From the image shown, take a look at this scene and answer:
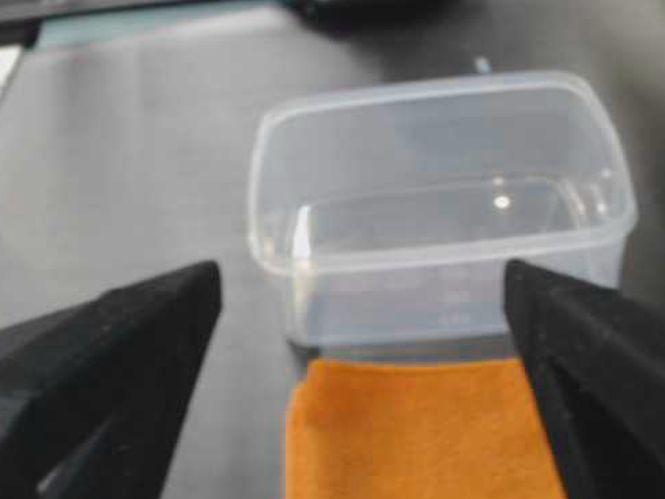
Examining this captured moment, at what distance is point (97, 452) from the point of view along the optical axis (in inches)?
4.92

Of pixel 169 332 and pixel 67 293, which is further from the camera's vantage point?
pixel 67 293

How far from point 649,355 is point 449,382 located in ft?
1.06

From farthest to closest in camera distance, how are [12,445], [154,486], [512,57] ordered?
[512,57], [154,486], [12,445]

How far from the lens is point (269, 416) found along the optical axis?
1.438ft

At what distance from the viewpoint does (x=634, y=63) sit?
0.60 meters

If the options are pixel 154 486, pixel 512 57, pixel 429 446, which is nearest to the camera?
pixel 154 486

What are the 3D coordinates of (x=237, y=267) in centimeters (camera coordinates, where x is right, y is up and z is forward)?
(-5.5, -1.0, 51.2)

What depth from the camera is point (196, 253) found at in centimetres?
52.5

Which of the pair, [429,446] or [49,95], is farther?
[49,95]

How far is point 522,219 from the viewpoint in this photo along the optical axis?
1.622 feet

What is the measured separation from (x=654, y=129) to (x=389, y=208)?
18.4cm

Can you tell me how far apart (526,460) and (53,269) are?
300mm

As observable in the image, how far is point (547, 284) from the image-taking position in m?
0.13

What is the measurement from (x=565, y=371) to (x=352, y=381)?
29.4 centimetres

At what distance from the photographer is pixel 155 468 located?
0.414 feet

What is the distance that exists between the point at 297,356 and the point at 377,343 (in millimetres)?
42

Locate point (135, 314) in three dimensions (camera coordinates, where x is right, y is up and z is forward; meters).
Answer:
(-0.026, -0.009, 0.118)

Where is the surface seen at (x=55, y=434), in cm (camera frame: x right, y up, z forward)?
(-2.9, -1.9, 9.3)

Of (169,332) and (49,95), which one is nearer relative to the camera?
(169,332)

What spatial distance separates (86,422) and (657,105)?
54.0 centimetres

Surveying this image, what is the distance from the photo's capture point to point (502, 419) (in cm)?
39.7

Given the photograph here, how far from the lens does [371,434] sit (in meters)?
0.40
